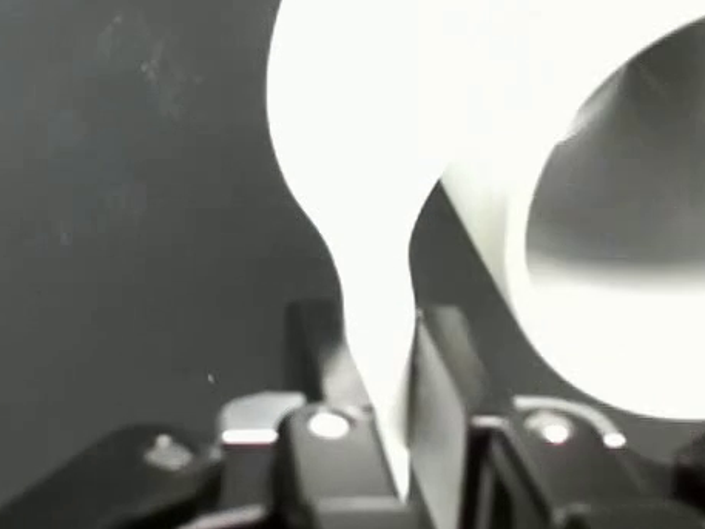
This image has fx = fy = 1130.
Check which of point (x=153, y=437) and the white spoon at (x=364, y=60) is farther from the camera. the white spoon at (x=364, y=60)
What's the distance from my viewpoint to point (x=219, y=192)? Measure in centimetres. 33.4 cm
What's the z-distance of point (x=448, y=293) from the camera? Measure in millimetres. 364 mm
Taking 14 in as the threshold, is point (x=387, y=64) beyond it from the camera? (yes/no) no
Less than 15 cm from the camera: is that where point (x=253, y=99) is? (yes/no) no
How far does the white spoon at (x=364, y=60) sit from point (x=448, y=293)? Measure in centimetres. 20.1 cm
